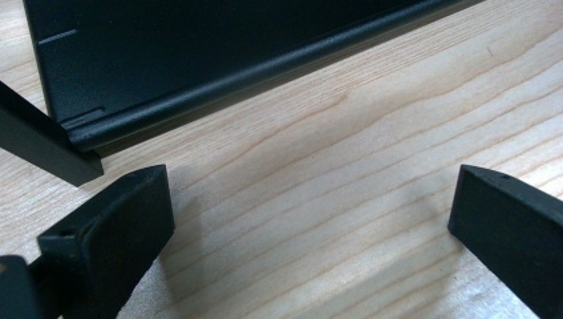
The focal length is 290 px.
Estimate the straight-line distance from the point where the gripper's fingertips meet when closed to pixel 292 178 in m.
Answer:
0.03

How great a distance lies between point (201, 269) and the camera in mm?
130

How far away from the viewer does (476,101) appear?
162 millimetres

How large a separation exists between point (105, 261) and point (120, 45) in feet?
0.47

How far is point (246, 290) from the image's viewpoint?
12.7 cm

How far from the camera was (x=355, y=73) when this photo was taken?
6.74 inches

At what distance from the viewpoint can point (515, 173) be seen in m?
0.14

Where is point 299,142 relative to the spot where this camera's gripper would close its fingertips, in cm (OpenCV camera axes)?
(0.0, -1.6, 4.1)

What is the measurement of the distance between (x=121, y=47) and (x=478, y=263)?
0.706 feet

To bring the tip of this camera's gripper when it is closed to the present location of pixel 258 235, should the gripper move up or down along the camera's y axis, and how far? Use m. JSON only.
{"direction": "down", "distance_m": 0.028}

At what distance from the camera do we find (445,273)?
0.13 m

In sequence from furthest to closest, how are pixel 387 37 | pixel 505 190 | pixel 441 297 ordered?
pixel 387 37
pixel 441 297
pixel 505 190

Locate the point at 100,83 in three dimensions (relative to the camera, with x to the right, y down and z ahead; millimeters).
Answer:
(-98, -41, 155)

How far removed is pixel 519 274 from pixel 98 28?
0.22 metres

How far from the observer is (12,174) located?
0.15m

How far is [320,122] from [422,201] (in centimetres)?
6.5

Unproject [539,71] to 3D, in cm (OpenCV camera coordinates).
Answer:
(15.2, -5.2, 16.9)

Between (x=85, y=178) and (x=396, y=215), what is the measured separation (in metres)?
0.16

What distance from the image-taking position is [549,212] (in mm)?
65

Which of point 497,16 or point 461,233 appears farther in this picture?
point 497,16

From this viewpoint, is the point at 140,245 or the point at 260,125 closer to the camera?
the point at 140,245

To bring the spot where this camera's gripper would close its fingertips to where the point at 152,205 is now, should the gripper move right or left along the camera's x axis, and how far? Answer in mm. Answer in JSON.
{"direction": "left", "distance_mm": 48}

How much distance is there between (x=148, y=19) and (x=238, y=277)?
157mm

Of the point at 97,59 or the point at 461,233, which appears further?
the point at 97,59

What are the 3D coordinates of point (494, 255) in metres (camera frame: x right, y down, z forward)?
(0.059, 0.027, 0.079)

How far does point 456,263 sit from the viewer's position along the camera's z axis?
0.422 ft

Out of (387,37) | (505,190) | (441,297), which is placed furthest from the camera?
(387,37)
